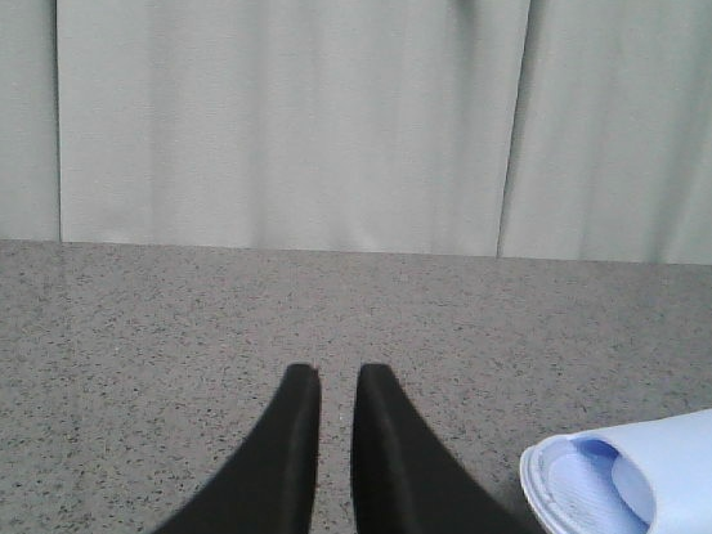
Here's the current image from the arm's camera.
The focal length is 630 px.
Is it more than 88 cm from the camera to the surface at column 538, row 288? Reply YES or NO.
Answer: NO.
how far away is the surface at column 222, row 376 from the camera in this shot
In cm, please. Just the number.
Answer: 42.3
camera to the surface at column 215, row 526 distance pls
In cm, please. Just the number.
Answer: 6.7
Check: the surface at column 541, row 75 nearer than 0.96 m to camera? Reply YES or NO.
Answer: YES.
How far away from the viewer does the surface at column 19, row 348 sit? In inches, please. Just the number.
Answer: 16.9
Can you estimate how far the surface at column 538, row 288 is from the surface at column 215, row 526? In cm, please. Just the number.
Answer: 57.3
